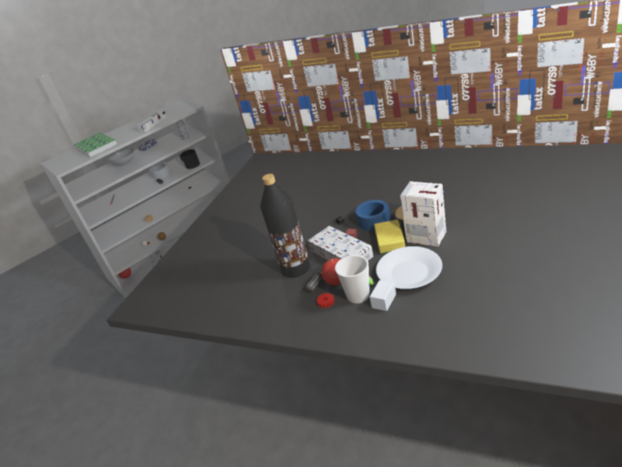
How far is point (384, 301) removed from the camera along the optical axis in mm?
1273

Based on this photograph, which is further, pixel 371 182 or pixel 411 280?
pixel 371 182

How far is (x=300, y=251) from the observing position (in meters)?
1.446

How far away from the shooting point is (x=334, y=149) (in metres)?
2.085

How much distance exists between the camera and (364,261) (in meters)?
1.320

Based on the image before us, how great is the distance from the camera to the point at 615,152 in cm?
164.1

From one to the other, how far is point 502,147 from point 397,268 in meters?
0.727

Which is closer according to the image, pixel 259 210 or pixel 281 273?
pixel 281 273

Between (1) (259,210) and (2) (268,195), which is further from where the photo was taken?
(1) (259,210)

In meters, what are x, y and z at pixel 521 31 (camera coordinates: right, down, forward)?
(0.649, -0.622, 1.586)

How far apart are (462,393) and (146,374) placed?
4.509 ft

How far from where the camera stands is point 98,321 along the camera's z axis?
8.940 ft

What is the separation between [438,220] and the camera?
4.663 ft

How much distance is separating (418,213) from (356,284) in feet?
0.945

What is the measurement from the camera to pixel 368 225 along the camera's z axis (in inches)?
61.97

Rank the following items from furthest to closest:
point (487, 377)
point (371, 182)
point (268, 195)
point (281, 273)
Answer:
point (371, 182), point (281, 273), point (268, 195), point (487, 377)

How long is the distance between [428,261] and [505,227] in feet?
0.850

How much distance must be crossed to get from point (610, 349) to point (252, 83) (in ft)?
5.051

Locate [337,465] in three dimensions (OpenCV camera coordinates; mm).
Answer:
(90, 799, 1777)

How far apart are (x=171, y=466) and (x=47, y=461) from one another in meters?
0.553

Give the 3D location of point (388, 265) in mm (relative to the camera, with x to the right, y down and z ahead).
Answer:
(213, 87, 1419)

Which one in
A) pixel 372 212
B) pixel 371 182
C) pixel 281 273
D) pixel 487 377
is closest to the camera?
pixel 487 377

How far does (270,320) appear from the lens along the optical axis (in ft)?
4.452
